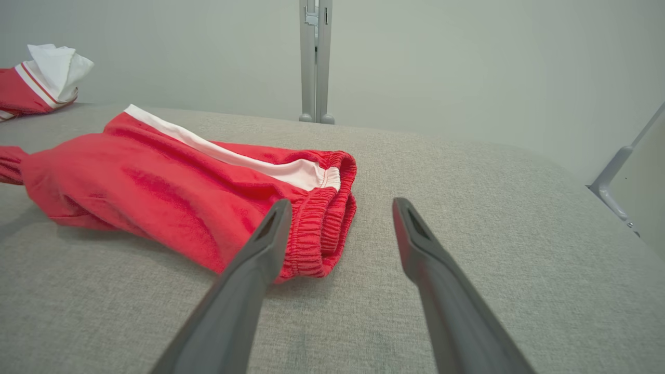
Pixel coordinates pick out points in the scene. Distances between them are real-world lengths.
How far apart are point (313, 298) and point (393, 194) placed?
0.14 m

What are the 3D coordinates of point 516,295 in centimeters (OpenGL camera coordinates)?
(13.4, -8.0, -18.2)

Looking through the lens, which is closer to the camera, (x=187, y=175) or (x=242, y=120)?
(x=187, y=175)

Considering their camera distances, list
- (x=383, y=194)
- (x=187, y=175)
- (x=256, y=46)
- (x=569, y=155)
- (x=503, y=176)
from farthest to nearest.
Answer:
(x=569, y=155), (x=256, y=46), (x=503, y=176), (x=383, y=194), (x=187, y=175)

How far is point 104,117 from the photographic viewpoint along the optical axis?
36.3 cm

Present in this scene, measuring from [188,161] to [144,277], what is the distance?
0.303 ft

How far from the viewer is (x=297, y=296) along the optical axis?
0.555ft

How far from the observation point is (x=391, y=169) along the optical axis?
0.968 ft

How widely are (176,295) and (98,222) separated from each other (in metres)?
0.09

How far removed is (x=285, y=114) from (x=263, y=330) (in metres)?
0.62

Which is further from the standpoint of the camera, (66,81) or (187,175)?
(66,81)

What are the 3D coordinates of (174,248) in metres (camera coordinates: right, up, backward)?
(-0.106, -0.043, -0.171)

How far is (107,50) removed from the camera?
0.63 m

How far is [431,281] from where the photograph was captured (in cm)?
7.2

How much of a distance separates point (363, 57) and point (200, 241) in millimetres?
588

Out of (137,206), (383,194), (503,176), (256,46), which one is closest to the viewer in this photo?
(137,206)

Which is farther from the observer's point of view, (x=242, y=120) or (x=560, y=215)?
(x=242, y=120)

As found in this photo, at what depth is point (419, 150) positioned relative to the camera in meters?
0.34

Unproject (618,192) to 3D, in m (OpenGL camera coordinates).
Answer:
(0.864, -0.023, -0.733)

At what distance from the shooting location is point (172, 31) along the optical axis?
603 millimetres

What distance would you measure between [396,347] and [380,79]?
2.018 feet

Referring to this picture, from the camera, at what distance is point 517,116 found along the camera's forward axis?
2.168ft

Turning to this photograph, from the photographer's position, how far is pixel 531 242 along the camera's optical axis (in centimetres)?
22.4
